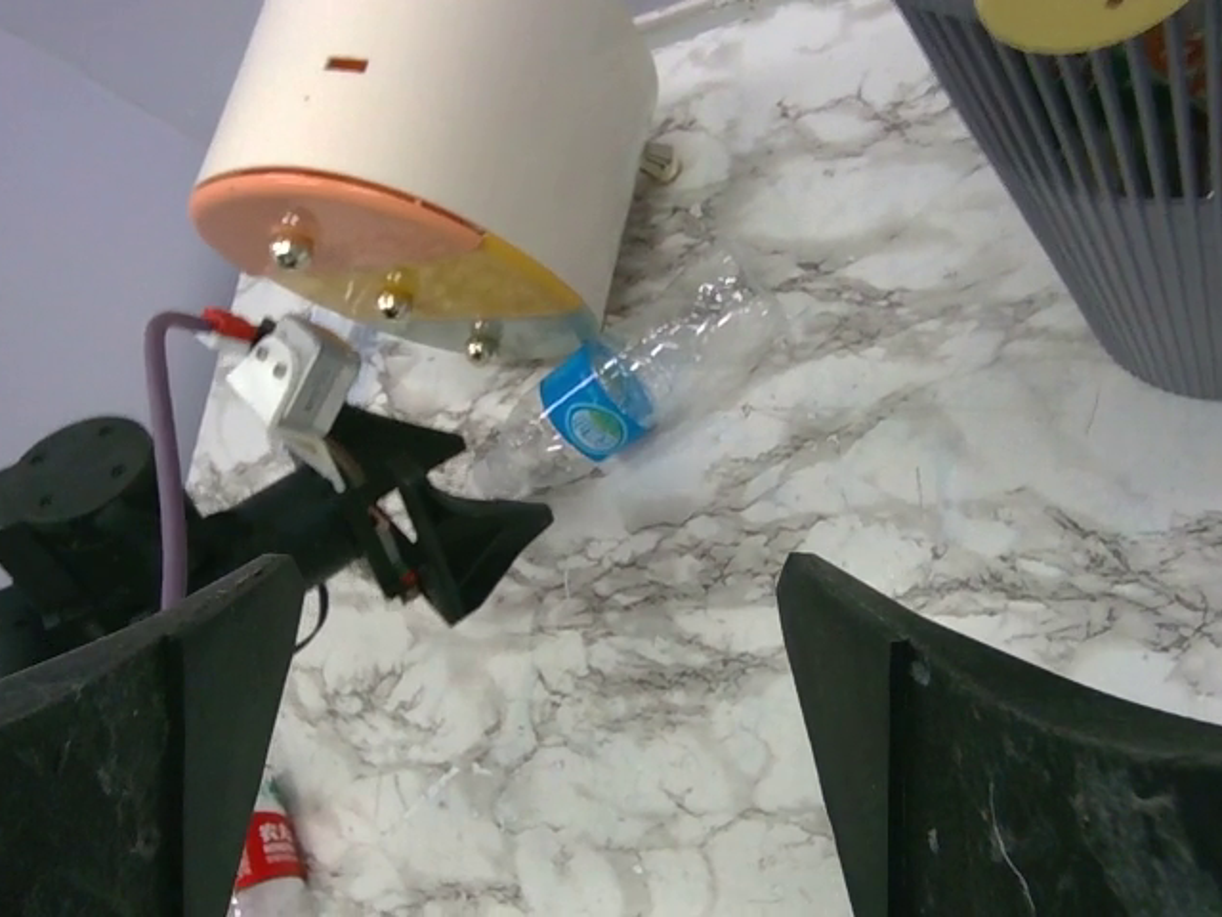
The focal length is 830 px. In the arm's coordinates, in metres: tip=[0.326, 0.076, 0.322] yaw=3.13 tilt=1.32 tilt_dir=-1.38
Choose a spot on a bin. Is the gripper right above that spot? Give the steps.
Bin: pixel (1177, 144)
Where the gripper would land: (965, 697)
Offset right in the picture ~ 0.114 m
Offset up in the picture ~ 0.093 m
Picture right, in the arm's axes = (cos(yaw), sin(yaw)) = (cos(3.13), sin(3.13)) = (-1.000, 0.012)
Picture up, in the arm's axes = (-sin(yaw), cos(yaw)) = (-0.012, -1.000)
Move = offset right * picture right + offset up * picture up = 0.114 * (-1.000, 0.012) + 0.093 * (-0.012, -1.000) = (-0.115, -0.092) m
Goal = tip + move = (0.326, 0.076) + (-0.115, -0.092) = (0.211, -0.016) m
Length of the move = sqrt((-0.115)**2 + (-0.092)**2) = 0.147 m
Lined up (within 0.02 m)? 0.147 >= 0.02, so no
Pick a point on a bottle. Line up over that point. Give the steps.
Bottle: pixel (631, 383)
Where the gripper would land: (965, 697)
Offset right in the picture ~ -0.147 m
Offset up in the picture ~ 0.189 m
Picture right, in the arm's axes = (cos(yaw), sin(yaw)) = (cos(3.13), sin(3.13)) = (-1.000, 0.012)
Picture up, in the arm's axes = (-sin(yaw), cos(yaw)) = (-0.012, -1.000)
Move = offset right * picture right + offset up * picture up = -0.147 * (-1.000, 0.012) + 0.189 * (-0.012, -1.000) = (0.145, -0.191) m
Goal = tip + move = (0.326, 0.076) + (0.145, -0.191) = (0.471, -0.115) m
Length of the move = sqrt(0.145**2 + (-0.191)**2) = 0.240 m
Lined up already (within 0.02 m)? 0.240 >= 0.02, so no
